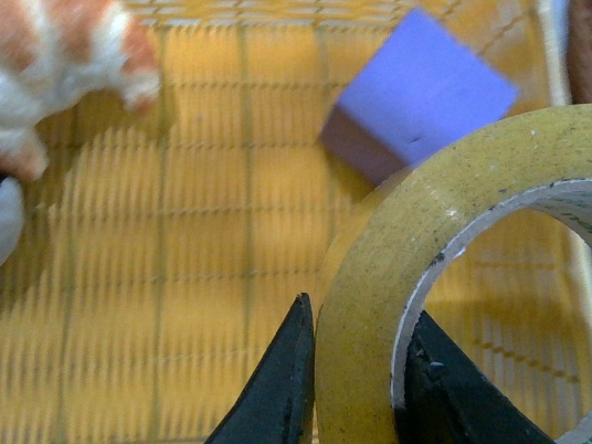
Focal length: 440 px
| the tape at x=476, y=167/the purple cube at x=422, y=91 farther from lens | The purple cube. |
| farthest of the point at x=210, y=233 and the croissant at x=35, y=56 | The point at x=210, y=233. |
| the point at x=363, y=55 depth (from camera) | 24.6 cm. |
| depth to the point at x=57, y=256 | 22.2 cm. |
| the point at x=560, y=72 distance from viewpoint | 19.2 cm. |
| distance between the tape at x=476, y=167 and the croissant at x=35, y=56 | 18.8 cm. |
